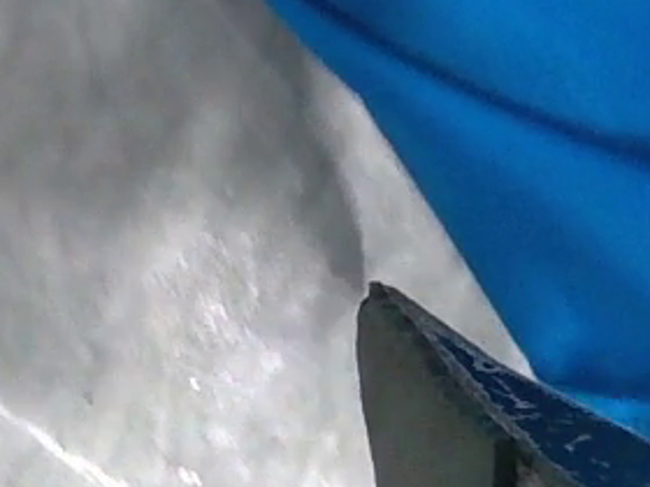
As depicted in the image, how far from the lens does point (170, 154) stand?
14.2cm

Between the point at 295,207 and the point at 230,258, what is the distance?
0.013 meters

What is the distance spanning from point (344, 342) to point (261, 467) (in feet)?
0.094

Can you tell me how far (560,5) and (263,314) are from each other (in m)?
0.064

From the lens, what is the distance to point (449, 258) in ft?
0.528

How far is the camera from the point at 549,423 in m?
0.097

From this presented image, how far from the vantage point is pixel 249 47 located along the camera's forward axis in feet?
0.448

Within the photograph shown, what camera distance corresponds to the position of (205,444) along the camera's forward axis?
0.560ft

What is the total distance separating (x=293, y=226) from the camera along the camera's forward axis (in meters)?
0.152

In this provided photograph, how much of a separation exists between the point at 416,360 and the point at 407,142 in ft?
0.128

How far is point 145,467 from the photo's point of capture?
6.72 inches

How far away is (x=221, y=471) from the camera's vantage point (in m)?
0.175

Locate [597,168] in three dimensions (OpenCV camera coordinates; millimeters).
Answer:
(36, -10, 140)

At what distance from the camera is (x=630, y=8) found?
0.442ft

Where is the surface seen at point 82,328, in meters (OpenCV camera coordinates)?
(-0.038, 0.013, 0.154)

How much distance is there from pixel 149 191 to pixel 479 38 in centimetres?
5.1

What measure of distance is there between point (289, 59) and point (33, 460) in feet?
0.265

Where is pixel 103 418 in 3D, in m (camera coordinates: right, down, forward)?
(-0.037, 0.029, 0.164)
